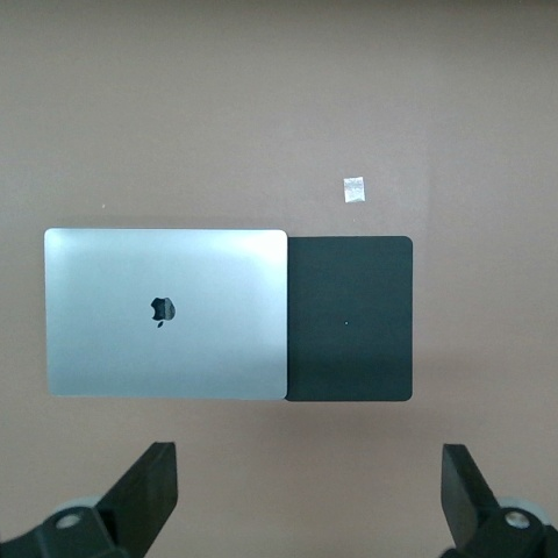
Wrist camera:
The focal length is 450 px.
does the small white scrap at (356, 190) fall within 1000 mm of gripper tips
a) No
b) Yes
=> b) Yes
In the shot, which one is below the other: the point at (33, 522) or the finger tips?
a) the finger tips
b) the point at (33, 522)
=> b) the point at (33, 522)
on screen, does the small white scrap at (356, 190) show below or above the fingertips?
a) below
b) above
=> b) above
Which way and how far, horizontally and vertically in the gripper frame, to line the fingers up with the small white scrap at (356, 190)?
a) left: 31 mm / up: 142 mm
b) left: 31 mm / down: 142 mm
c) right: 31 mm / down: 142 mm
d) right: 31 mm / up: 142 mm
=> d) right: 31 mm / up: 142 mm
